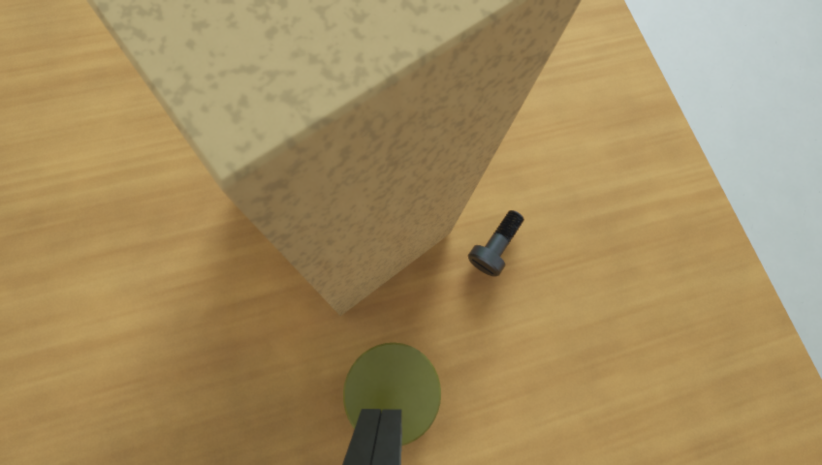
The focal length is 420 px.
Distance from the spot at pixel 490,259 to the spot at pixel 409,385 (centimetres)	7.0
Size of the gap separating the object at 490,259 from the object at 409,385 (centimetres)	5.4
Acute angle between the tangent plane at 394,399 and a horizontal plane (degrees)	0
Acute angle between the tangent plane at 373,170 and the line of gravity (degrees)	0
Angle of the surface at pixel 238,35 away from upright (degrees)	90
